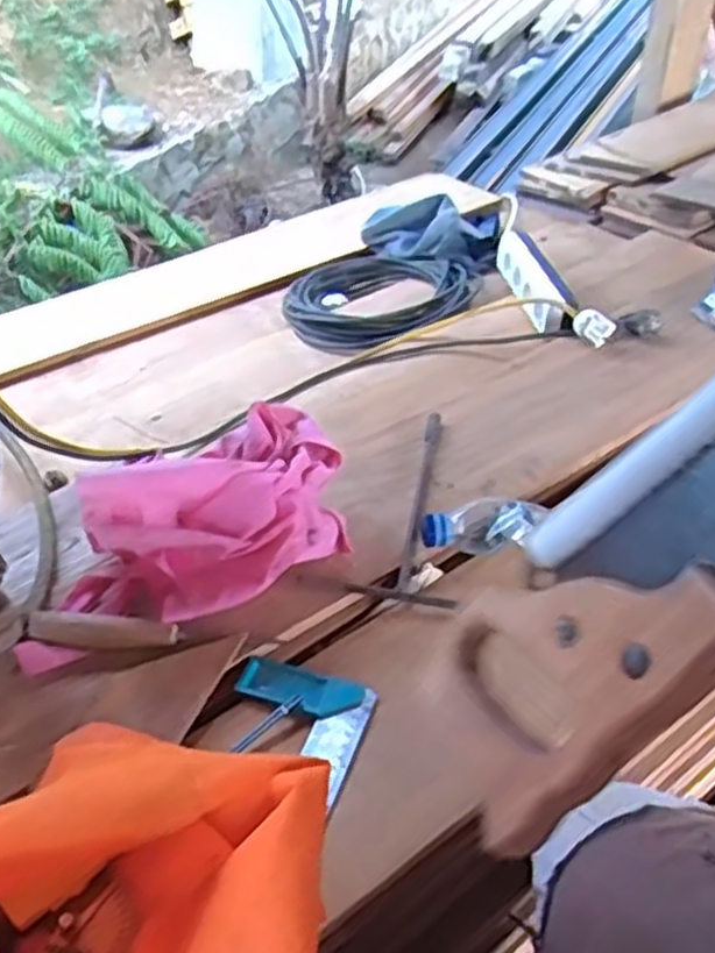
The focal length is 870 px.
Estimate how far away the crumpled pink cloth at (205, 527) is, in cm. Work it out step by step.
Endpoints: (60, 603), (322, 499)
Actual size: about 24.9 cm
Size in pixels = sqrt((322 - 60)^2 + (603 - 499)^2) = 282 px
Distance = focal length * actual size / size in pixels = 870 * 24.9 / 282 = 76.8 cm
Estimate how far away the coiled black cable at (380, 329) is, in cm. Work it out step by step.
Endpoints: (296, 335), (481, 273)
Actual size: about 30.3 cm
Size in pixels = sqrt((481 - 296)^2 + (335 - 273)^2) = 195 px
Distance = focal length * actual size / size in pixels = 870 * 30.3 / 195 = 135.2 cm
